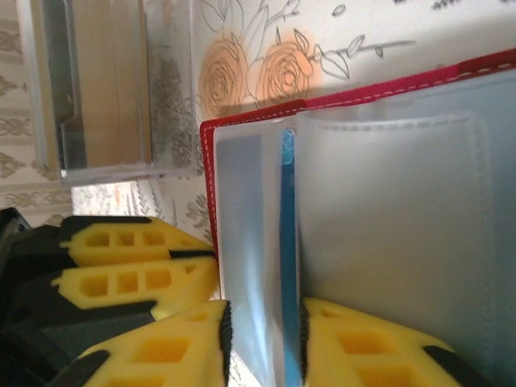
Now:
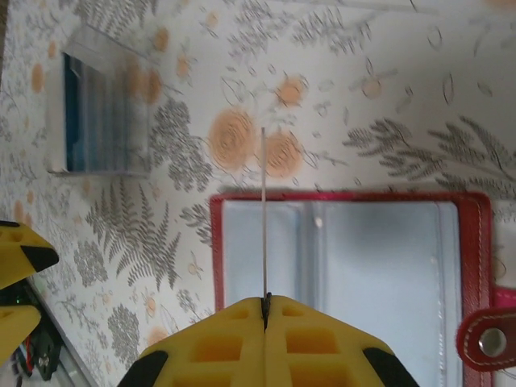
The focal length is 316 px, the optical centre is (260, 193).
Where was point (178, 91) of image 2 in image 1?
[167, 46]
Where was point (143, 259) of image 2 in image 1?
hidden
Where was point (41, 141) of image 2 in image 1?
hidden
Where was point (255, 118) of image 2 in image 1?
[245, 34]
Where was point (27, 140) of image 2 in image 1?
hidden
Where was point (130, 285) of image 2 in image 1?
hidden
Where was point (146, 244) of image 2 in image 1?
hidden
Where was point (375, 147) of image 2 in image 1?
out of view
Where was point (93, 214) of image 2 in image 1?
hidden
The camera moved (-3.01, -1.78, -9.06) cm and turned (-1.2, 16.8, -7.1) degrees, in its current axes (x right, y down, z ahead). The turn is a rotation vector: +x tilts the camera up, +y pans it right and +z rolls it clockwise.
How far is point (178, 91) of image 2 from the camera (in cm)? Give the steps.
Match in image 1: (167, 46)
Lens distortion: small
Without the rotation = (167, 46) rotated by (1.2, -16.8, 7.1) degrees = (75, -1)
Shift in x = 75 - 178 = -103 px
Pixels from centre = 75 - 260 = -185 px
Depth = (focal length * move right - pixels from centre * move ahead) / shift = (316 * (-3.01) - (-185) * (-9.06)) / (-103) = (-951.16 - 1676.1) / (-103) = -2627.26 / (-103) = 25.5 cm
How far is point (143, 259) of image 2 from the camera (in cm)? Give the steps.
Match in image 1: hidden, so can't triangulate
Depth ~ 28.4 cm
